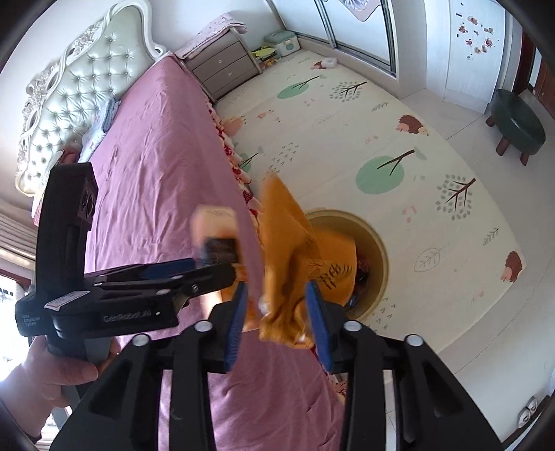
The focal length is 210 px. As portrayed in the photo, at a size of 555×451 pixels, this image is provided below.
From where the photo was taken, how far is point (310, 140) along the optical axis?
2.983ft

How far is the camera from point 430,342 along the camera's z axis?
0.508 metres

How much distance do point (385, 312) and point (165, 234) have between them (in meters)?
0.672

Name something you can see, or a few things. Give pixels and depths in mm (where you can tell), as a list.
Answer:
- patterned play mat (399, 114): 776 mm
- bin (375, 243): 454 mm
- pouch (298, 256): 128 mm
- carton (215, 236)

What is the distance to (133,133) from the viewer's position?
1.943 ft

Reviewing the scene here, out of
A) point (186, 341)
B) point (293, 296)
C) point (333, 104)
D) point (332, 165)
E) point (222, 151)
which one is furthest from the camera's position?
point (333, 104)

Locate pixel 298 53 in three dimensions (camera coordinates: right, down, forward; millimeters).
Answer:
(177, -1401, 1221)

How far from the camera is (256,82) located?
1247mm

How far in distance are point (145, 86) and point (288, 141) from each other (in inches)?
35.98

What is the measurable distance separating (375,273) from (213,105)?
151.5cm

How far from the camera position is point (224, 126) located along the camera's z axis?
3.865ft

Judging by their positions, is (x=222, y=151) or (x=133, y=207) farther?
(x=222, y=151)

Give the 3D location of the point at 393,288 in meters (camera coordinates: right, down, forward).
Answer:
(0.394, 0.184, 0.619)

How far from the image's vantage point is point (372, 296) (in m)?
0.464

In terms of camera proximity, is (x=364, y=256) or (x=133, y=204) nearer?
(x=133, y=204)

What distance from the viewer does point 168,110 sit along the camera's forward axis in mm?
518

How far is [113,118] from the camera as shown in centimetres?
97.4

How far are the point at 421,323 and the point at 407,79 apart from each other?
1.088m
